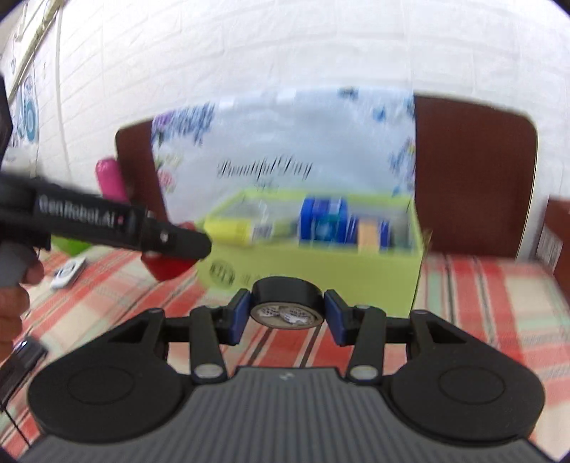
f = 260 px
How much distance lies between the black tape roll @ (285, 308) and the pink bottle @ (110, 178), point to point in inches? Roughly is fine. 22 inches
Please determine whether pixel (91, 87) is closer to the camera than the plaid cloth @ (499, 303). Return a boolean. False
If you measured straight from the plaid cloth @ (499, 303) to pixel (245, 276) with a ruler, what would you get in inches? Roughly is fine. 13 inches
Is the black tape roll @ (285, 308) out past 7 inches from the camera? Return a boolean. False
